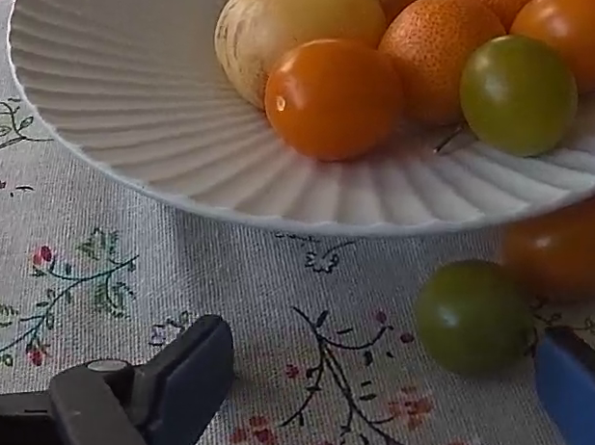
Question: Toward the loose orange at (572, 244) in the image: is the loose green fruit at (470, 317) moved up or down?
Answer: up

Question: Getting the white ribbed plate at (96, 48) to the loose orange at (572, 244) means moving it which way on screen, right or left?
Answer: right

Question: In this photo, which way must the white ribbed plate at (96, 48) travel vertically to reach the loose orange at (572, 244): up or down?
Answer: down

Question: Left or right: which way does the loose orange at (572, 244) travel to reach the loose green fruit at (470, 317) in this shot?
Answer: left

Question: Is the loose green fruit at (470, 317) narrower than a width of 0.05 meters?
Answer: yep

